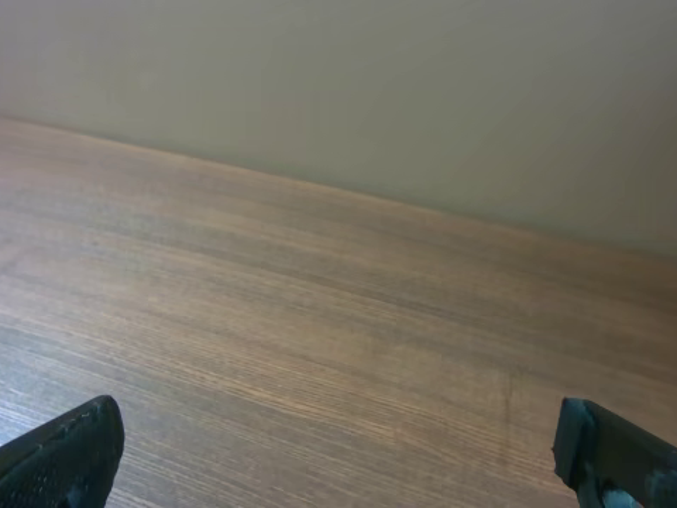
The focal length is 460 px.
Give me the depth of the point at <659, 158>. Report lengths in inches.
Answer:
Maybe 21.0 in.
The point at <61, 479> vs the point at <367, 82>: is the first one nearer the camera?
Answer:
Yes.
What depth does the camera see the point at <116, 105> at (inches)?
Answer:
Close to 27.0 in.
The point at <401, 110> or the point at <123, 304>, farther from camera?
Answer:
The point at <401, 110>.
